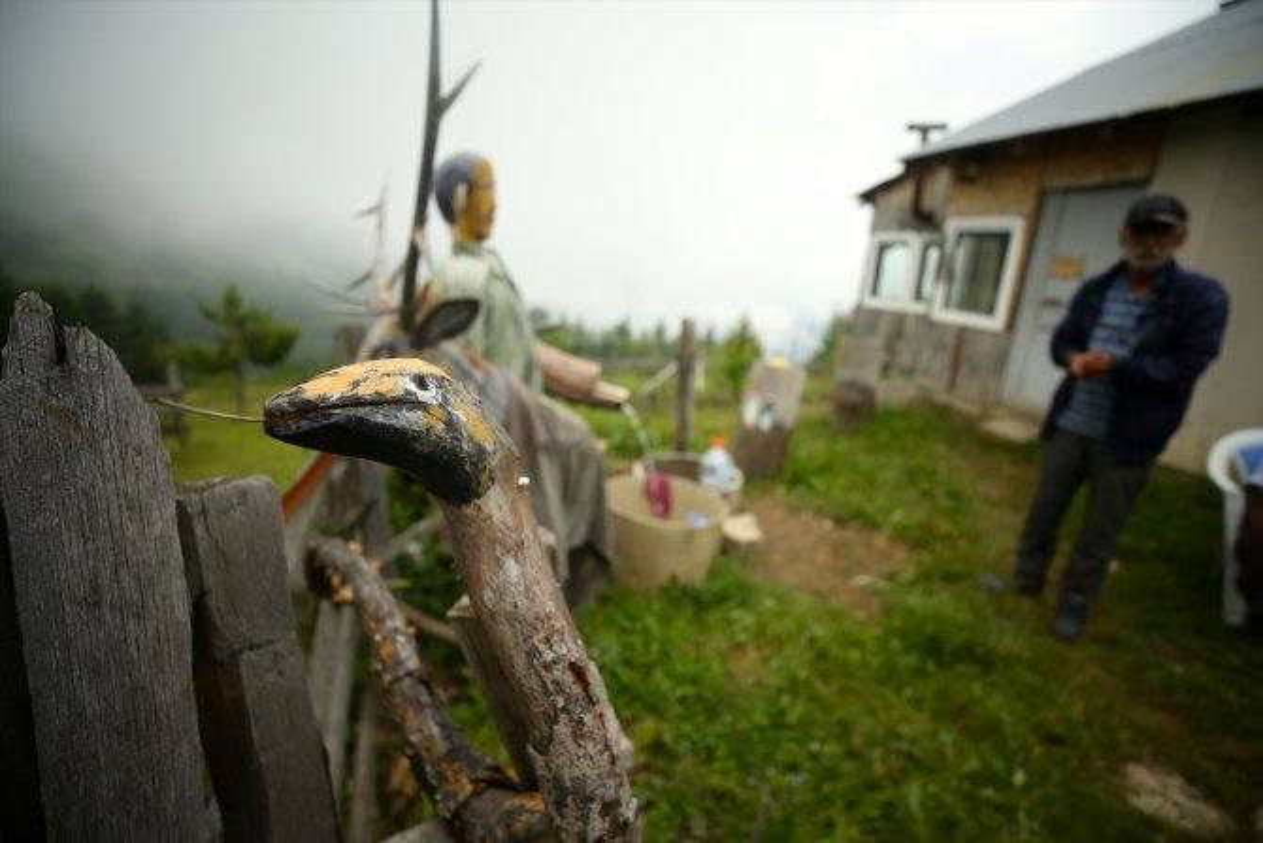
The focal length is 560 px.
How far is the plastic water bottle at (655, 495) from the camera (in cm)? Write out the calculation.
Edge pixels: (655, 471), (659, 518)
Physical span ~ 35.2 cm
Span in pixels = sqrt((659 - 655)**2 + (518 - 471)**2) = 47 px
Distance = focal length * physical span / span in pixels = 560 * 35.2 / 47 = 419.4 cm
